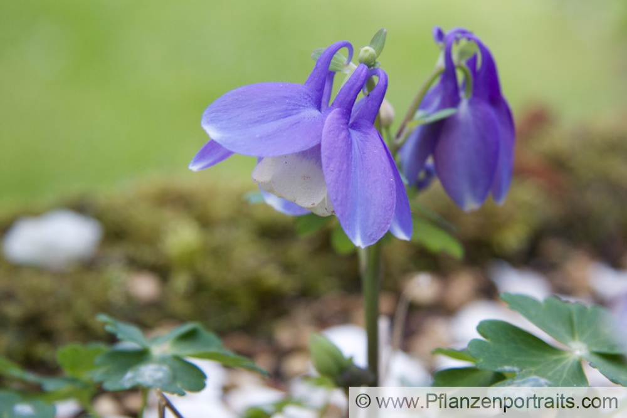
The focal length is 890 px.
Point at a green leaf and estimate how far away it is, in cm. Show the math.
Pixel: (524, 355)
Edges: (471, 340), (587, 380)
Size in the image = √((587 − 471)² + (380 − 340)²) = 123 px
True size ≈ 2.5 cm
Depth = focal length × true size ÷ size in the image = 890 × 2.5 ÷ 123 = 18.1 cm
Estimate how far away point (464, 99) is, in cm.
19.5
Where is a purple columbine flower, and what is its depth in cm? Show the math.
Pixel: (315, 148)
Edges: (225, 94), (409, 210)
Size in the image = √((409 − 225)² + (210 − 94)²) = 218 px
True size ≈ 3.9 cm
Depth = focal length × true size ÷ size in the image = 890 × 3.9 ÷ 218 = 15.9 cm
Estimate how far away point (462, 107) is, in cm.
19.4
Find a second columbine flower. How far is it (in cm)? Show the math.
Pixel: (464, 131)
Edges: (464, 209), (465, 30)
Size in the image = √((465 − 464)² + (209 − 30)²) = 179 px
True size ≈ 3.9 cm
Depth = focal length × true size ÷ size in the image = 890 × 3.9 ÷ 179 = 19.4 cm
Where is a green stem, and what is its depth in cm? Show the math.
Pixel: (371, 301)
Edges: (370, 246), (375, 385)
Size in the image = √((375 − 370)² + (385 − 246)²) = 139 px
True size ≈ 3.1 cm
Depth = focal length × true size ÷ size in the image = 890 × 3.1 ÷ 139 = 19.8 cm
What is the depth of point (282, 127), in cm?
15.8
